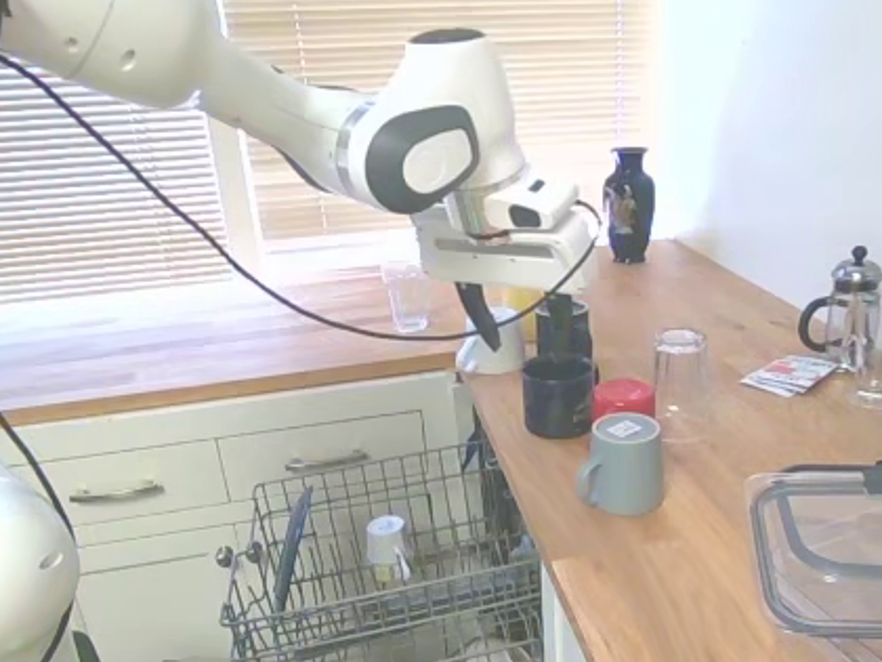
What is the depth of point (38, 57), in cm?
51.7
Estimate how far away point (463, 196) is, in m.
0.770
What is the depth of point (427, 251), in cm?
87.8
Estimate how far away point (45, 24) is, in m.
0.496
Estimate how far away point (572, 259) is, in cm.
78.1
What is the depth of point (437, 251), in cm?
87.0
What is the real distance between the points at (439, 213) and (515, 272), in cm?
10.3
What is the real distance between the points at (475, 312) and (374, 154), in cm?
26.8
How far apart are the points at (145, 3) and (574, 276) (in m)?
0.424
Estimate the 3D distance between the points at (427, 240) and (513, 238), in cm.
11.9
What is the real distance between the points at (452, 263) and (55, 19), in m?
0.441
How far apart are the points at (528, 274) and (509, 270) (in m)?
0.022
